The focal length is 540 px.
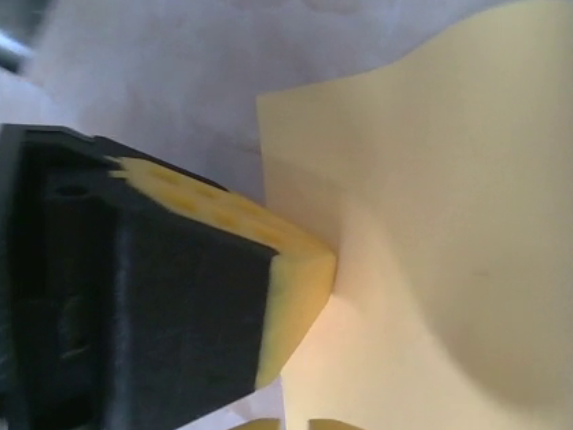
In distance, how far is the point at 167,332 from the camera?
10.5 cm

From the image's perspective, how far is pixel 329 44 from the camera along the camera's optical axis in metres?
0.15

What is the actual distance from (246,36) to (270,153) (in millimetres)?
36

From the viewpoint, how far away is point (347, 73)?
0.15 meters

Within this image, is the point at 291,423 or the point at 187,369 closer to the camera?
the point at 187,369

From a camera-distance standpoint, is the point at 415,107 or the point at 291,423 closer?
the point at 415,107

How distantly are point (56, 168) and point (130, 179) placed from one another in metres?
0.01

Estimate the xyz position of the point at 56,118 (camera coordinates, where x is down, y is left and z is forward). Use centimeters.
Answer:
(-3.7, 8.9, 21.0)

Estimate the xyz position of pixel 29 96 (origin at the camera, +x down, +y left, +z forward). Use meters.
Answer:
(-0.048, 0.103, 0.218)

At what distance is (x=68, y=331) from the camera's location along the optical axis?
0.338ft

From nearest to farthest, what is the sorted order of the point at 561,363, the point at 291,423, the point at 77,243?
the point at 77,243 → the point at 561,363 → the point at 291,423

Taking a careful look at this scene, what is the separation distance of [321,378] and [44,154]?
0.10 meters

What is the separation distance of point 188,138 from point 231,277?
0.258ft

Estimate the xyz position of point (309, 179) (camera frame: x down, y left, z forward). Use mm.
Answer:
(-10, -6, 154)

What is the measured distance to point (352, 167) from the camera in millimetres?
147

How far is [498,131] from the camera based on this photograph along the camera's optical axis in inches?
4.99

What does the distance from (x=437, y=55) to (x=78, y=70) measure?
0.13m

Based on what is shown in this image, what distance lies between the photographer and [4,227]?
8.5 centimetres

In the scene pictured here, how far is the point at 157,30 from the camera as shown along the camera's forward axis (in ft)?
0.59

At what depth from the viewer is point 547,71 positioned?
12.1cm

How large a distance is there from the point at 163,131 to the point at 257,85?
0.131 ft

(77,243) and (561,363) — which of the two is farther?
(561,363)

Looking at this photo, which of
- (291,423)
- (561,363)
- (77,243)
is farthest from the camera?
(291,423)
